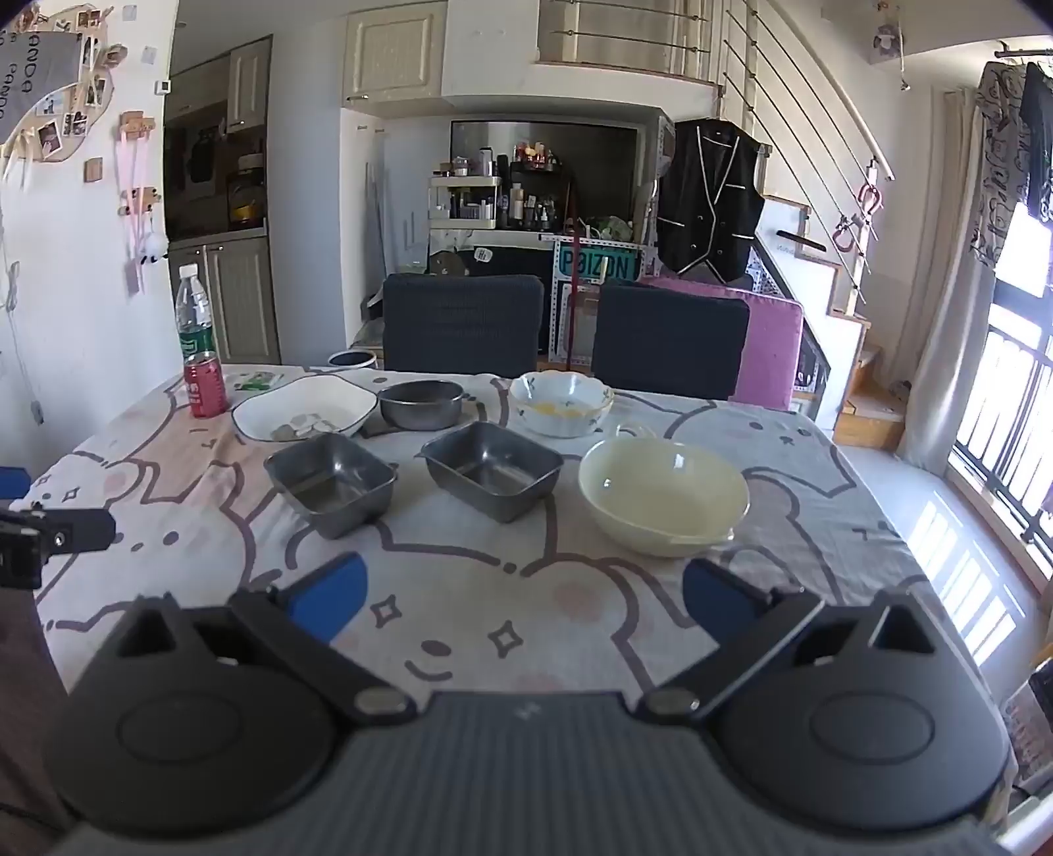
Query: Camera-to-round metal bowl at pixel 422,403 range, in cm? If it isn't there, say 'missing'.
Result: 63.2
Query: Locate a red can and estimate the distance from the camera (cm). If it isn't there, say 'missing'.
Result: 205,394, 64.1 cm
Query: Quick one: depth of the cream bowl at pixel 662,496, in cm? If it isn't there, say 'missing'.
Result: 54.1
